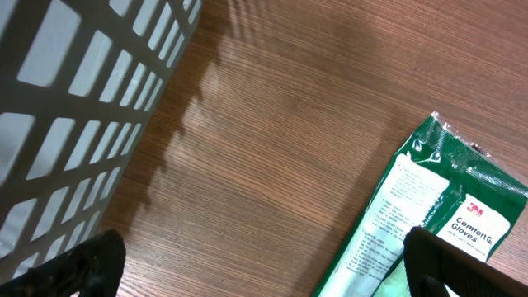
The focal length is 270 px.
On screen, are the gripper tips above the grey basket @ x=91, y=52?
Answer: no
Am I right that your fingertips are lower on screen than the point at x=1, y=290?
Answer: no
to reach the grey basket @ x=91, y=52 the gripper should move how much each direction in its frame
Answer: left 6.6 centimetres, up 6.1 centimetres, forward 3.7 centimetres
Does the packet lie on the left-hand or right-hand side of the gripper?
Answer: right
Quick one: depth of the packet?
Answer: 24.3 centimetres
